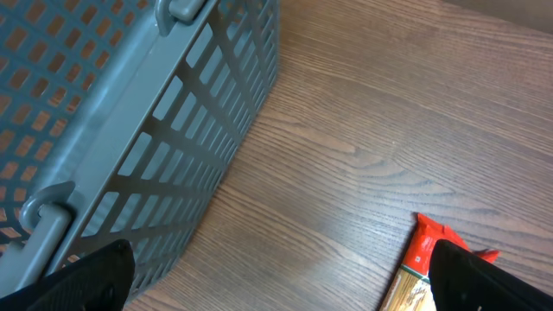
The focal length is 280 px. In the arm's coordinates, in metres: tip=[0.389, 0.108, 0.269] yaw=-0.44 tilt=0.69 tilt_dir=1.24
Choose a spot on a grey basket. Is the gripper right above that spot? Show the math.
Grey basket: pixel (135, 83)
Spot straight below the gripper: (297, 230)
Gap right in the image ~ -0.072 m
Gap up in the image ~ 0.078 m
Image right, in the arm's axes = (cos(yaw), sin(yaw)) = (cos(-0.44), sin(-0.44)) = (0.905, -0.426)
Image up, in the arm's axes = (-sin(yaw), cos(yaw)) = (0.426, 0.905)
Move = gap right * image right + gap up * image up = -0.072 * (0.905, -0.426) + 0.078 * (0.426, 0.905) = (-0.032, 0.101) m
Target = tip + move = (0.389, 0.108) + (-0.032, 0.101) = (0.357, 0.209) m
Length of the move = sqrt((-0.032)**2 + 0.101**2) = 0.106 m
Lined up (within 0.02 m)? 0.106 >= 0.02, so no
